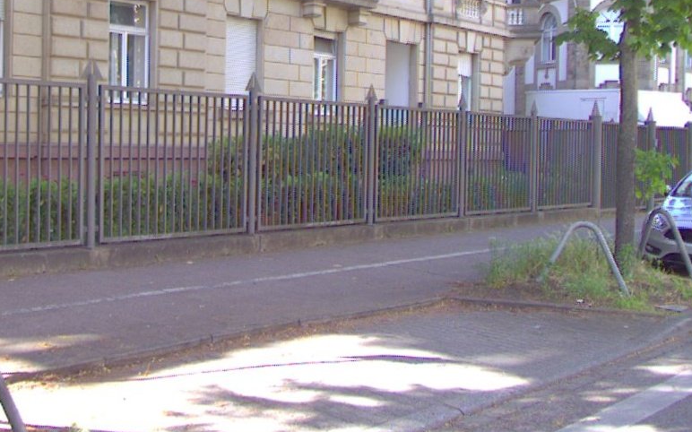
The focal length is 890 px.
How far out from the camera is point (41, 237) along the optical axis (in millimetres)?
10612

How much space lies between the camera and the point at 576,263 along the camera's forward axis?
10.4 metres

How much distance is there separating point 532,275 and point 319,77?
1294 centimetres

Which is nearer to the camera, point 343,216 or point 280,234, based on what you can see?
point 280,234

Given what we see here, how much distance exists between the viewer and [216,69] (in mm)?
18762

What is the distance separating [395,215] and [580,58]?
85.3 feet

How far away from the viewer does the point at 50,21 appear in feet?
50.0

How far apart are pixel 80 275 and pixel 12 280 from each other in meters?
0.74

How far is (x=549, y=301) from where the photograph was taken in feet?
30.0

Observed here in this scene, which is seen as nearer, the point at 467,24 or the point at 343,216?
the point at 343,216

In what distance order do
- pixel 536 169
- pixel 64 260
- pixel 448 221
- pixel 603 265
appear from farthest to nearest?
pixel 536 169, pixel 448 221, pixel 603 265, pixel 64 260

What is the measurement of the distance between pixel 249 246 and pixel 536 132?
7.95 m

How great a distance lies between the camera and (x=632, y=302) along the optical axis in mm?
9170

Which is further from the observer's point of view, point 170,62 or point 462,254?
point 170,62

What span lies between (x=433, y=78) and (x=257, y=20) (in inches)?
266

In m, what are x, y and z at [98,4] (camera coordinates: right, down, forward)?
(-4.60, -3.80, 15.95)

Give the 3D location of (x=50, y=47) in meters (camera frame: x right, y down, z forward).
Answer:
(-5.30, -2.91, 15.28)

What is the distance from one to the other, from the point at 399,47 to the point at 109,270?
57.5ft

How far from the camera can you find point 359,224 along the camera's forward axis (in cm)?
1303

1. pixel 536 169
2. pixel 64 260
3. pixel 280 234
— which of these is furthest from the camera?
pixel 536 169

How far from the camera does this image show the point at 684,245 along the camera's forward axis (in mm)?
11984

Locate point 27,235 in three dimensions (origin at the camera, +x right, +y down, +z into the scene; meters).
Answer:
(-3.51, 0.23, 9.47)

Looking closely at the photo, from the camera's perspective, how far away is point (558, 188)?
18.3 m
